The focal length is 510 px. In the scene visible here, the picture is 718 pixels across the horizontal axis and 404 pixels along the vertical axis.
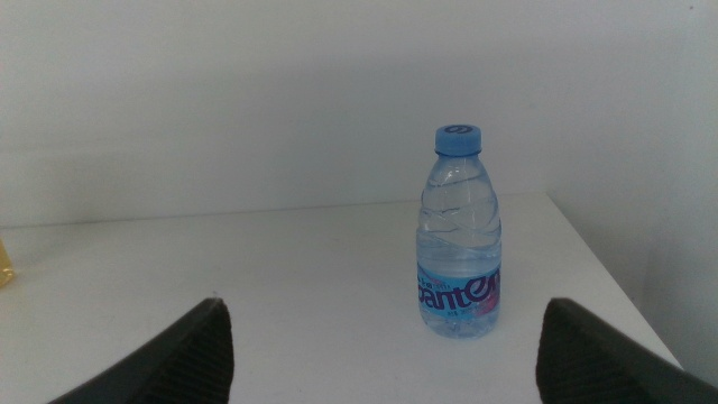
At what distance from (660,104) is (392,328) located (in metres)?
0.433

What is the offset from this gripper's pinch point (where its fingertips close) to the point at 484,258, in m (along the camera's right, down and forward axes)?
(0.086, 0.010, 0.259)

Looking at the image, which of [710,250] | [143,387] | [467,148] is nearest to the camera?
[143,387]

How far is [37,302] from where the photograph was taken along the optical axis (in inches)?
19.23

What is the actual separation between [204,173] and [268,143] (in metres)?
0.095

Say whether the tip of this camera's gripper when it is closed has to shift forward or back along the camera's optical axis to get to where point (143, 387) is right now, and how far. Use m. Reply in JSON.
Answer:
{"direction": "back", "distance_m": 0.041}

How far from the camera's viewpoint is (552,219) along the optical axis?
593 mm

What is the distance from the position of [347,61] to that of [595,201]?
1.198 feet

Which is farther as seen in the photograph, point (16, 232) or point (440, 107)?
point (16, 232)

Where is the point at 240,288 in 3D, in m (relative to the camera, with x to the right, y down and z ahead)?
(-0.116, 0.085, 0.496)

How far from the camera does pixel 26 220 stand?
0.682m

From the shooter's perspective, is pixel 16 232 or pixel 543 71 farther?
pixel 16 232

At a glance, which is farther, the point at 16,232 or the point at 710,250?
the point at 16,232

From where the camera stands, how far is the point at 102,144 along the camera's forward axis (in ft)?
2.092

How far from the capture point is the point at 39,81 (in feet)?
1.983

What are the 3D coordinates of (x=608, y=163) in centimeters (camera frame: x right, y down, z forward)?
(31.1, -4.9, 63.7)

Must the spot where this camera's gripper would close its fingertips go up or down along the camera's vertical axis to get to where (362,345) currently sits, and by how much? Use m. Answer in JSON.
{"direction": "down", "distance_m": 0.084}

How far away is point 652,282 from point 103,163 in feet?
2.388

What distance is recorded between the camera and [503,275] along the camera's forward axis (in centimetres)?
49.1

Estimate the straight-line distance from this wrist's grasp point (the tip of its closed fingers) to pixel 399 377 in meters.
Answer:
0.278

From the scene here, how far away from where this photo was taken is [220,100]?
0.613m

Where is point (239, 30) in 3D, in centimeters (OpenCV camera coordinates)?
(-13.6, -19.4, 57.8)

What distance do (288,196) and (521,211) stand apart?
0.962 feet

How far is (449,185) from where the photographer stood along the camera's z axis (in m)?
0.363

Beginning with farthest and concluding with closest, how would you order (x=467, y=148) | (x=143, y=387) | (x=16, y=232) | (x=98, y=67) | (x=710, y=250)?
(x=16, y=232) → (x=98, y=67) → (x=710, y=250) → (x=467, y=148) → (x=143, y=387)

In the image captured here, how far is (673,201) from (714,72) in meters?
0.162

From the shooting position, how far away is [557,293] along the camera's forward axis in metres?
0.460
